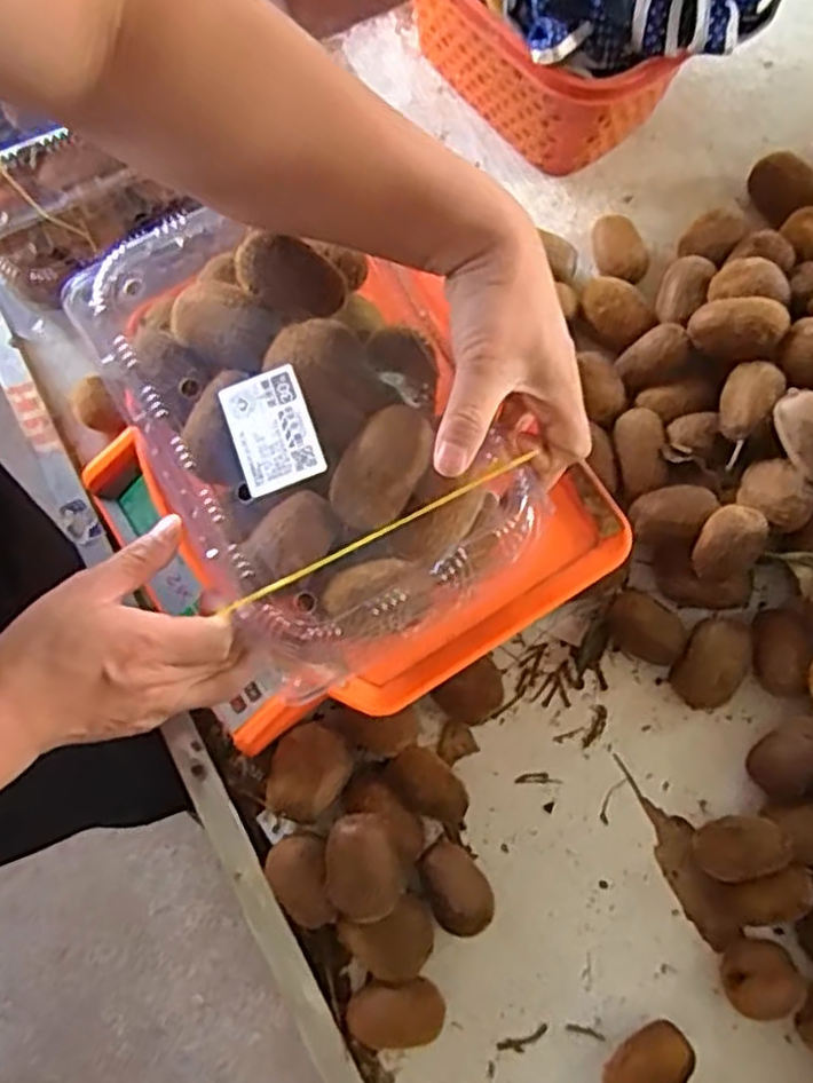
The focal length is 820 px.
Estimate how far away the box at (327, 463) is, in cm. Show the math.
Endpoints: (165, 220), (424, 623)
Real span: about 26.0 cm
Span in the image = sqrt((424 - 165)^2 + (623 - 220)^2) = 479 px
Depth = focal length * real span / span in the image = 820 * 26.0 / 479 = 44.5 cm
